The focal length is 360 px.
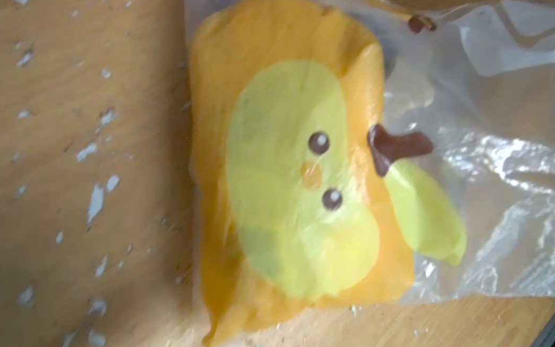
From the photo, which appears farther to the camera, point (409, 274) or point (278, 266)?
point (409, 274)

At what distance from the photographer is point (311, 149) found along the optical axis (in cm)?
12.9

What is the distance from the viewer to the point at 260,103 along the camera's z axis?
13.1 centimetres

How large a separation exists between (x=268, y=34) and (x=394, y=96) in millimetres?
51

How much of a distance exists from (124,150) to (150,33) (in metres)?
0.052

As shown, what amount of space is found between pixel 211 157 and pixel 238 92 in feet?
0.079

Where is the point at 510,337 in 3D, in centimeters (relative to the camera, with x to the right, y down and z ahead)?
(17.3, 11.6, 27.1)

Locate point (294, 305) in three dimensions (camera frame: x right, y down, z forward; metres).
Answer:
(0.006, 0.048, 0.136)

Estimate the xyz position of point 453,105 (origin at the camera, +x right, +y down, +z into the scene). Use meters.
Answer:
(0.068, -0.024, 0.147)

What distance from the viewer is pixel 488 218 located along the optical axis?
0.151m

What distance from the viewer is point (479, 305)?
0.258m

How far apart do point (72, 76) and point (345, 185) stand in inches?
4.67

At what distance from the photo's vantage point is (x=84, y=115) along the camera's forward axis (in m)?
0.147

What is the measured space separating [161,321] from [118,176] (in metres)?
0.064

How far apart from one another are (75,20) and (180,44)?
4.5 cm

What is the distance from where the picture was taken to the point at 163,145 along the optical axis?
0.530ft

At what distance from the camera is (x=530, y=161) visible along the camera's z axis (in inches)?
5.82

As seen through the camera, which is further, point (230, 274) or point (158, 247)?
point (158, 247)

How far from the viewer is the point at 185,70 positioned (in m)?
0.170

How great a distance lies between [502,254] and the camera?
0.159 meters

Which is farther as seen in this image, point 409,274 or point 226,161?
point 409,274
